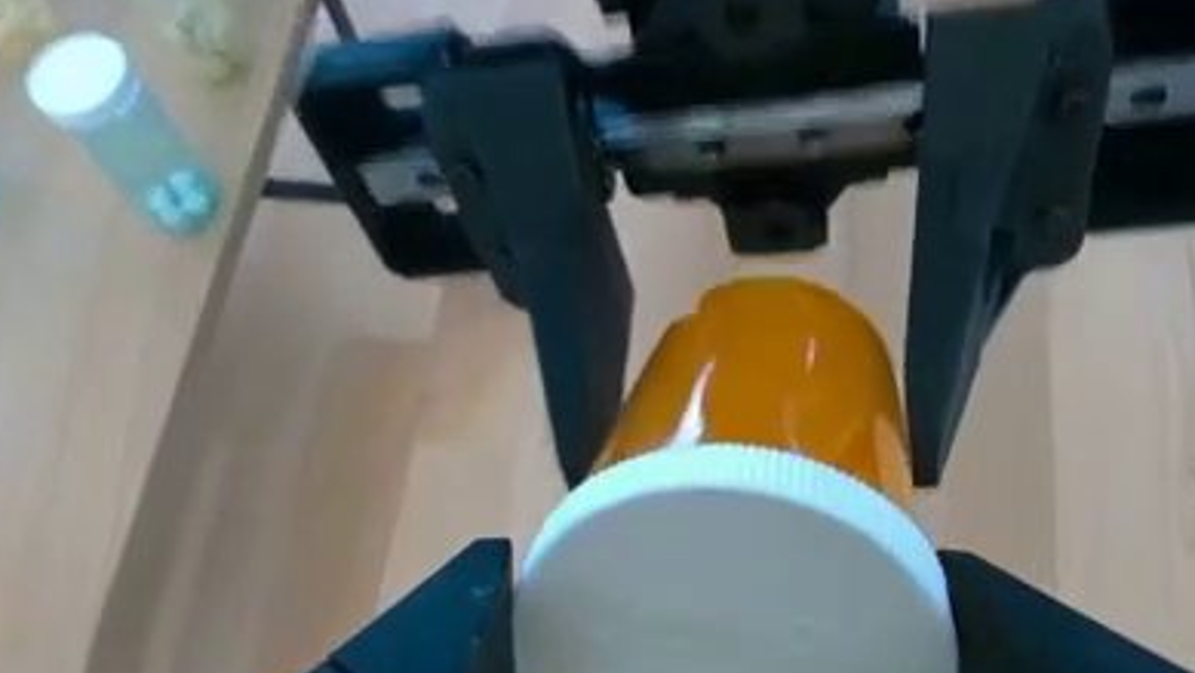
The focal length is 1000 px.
Prompt: Let me know whether the bottle located at (x=93, y=96) exceeds 1 cm in width. Reply YES or NO.
Response: YES.

Prompt: From this vantage point, how far off is the bottle located at (x=93, y=96)? Round it.
Response: Roughly 26 cm.

Prompt: Give the true size of the bottle located at (x=93, y=96) along its longest axis. Round it.
Response: Roughly 6 cm.

Prompt: Between the bottle located at (x=93, y=96) and the white cap located at (x=735, y=634), how far is it? Round it.
Response: Roughly 25 cm.

Prompt: What's the camera's distance to the white cap located at (x=735, y=634)? Round it.
Response: Roughly 10 cm.

